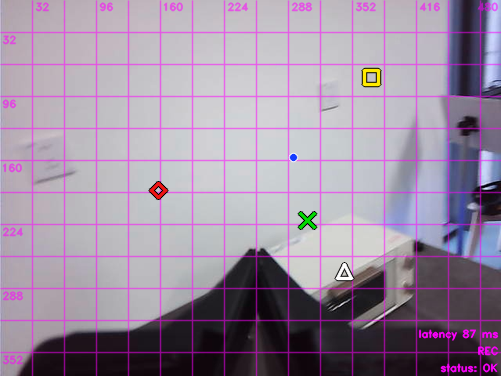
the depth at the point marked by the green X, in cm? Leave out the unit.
124.7
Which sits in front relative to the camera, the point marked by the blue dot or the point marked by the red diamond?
point marked by the red diamond
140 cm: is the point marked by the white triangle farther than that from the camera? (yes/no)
No
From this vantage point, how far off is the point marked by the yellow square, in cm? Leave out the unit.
125.8
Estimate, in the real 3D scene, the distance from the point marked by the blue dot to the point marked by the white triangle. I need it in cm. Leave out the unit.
47.6
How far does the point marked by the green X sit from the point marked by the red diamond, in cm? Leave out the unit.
55.8
